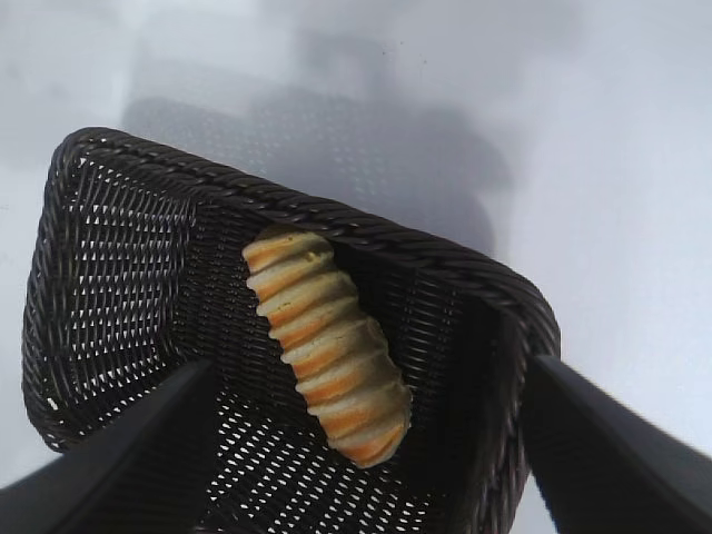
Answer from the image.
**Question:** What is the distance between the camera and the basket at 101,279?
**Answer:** I'd say 0.399 m.

